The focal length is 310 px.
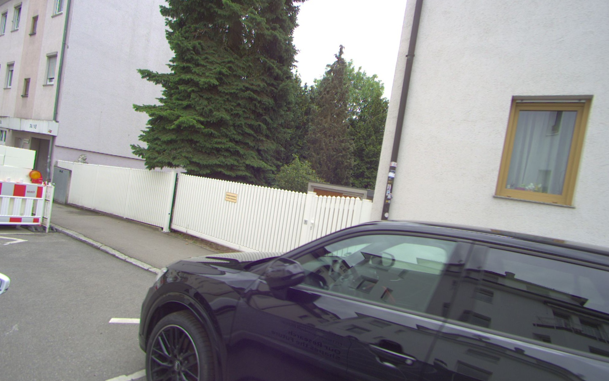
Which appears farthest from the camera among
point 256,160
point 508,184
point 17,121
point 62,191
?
point 17,121

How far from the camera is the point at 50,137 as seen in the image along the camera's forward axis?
12657 mm

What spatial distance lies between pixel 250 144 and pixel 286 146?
1419 cm

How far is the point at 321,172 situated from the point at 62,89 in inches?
495

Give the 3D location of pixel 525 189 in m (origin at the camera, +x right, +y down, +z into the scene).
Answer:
(3.04, -0.01, 4.33)

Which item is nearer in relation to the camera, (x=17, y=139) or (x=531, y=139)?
(x=531, y=139)

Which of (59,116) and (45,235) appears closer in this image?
(45,235)

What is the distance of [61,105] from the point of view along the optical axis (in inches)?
499

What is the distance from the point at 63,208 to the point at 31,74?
771 cm

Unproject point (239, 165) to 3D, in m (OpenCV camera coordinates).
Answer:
(-1.97, -0.72, 9.55)

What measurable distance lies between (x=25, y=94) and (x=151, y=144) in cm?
1100

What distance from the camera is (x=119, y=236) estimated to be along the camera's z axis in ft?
24.7

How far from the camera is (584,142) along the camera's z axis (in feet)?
13.1

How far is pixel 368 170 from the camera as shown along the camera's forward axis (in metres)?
28.2

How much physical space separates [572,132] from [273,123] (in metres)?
7.90

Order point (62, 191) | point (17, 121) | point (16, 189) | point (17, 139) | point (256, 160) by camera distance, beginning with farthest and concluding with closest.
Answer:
point (17, 139) > point (17, 121) > point (62, 191) > point (256, 160) > point (16, 189)

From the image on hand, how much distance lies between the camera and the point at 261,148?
32.8ft

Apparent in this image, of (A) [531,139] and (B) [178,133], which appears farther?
(B) [178,133]

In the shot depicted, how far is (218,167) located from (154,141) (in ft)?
6.35

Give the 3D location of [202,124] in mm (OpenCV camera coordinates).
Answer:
(-2969, -1851, 9208)

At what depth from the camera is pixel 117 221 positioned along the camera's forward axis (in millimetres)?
9545

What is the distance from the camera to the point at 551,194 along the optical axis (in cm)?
421

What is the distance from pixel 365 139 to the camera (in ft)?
92.6
